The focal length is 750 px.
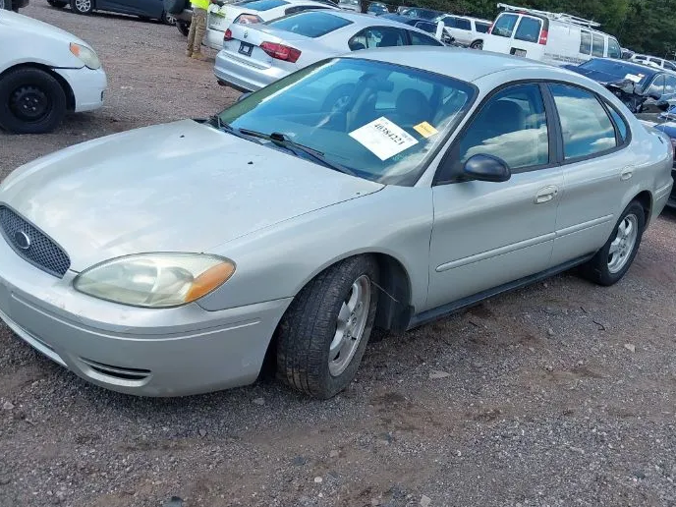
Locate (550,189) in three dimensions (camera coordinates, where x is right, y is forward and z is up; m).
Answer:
(1.27, 4.44, 0.38)

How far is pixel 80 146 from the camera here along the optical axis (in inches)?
157

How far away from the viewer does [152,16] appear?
19.7 m

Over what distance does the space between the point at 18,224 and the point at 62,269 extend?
0.46 m

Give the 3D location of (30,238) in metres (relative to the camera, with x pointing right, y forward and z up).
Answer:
(-1.30, 3.23, 0.07)

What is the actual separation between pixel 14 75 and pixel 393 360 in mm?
4703

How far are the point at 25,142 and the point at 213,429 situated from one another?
458cm

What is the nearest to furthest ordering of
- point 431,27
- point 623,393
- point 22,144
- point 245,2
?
1. point 623,393
2. point 22,144
3. point 245,2
4. point 431,27

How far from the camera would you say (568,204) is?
4.66 meters

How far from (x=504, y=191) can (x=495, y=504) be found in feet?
5.74

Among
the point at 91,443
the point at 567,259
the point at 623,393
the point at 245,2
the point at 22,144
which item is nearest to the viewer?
the point at 91,443

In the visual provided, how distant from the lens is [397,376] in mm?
3917

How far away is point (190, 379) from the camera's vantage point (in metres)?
3.04

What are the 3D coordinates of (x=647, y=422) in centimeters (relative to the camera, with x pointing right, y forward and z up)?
(160, 388, -88)

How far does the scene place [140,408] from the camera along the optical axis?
3283 mm

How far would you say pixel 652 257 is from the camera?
6.88 metres

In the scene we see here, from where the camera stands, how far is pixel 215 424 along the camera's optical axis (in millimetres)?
3267

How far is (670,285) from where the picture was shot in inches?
244

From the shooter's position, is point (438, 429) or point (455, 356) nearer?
point (438, 429)

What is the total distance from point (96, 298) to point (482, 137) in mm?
2216

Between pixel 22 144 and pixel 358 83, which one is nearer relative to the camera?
pixel 358 83

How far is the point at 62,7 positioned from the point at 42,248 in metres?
18.1
